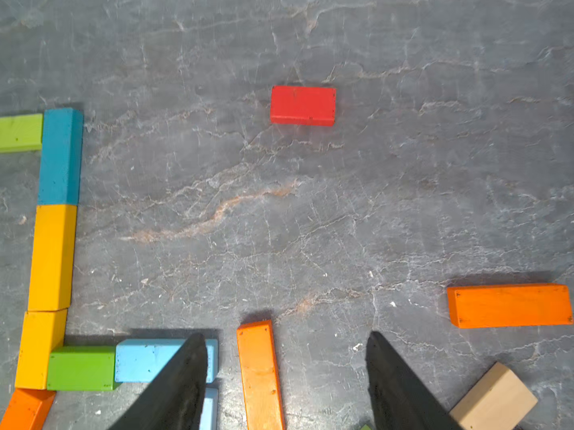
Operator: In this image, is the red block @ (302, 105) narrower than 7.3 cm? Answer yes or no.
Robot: Yes
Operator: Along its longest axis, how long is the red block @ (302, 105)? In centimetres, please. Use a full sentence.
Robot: The estimated length of the red block @ (302, 105) is 6 cm.
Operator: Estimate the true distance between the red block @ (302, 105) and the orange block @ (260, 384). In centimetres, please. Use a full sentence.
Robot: Going straight from the red block @ (302, 105) to the orange block @ (260, 384) covers 23 cm.
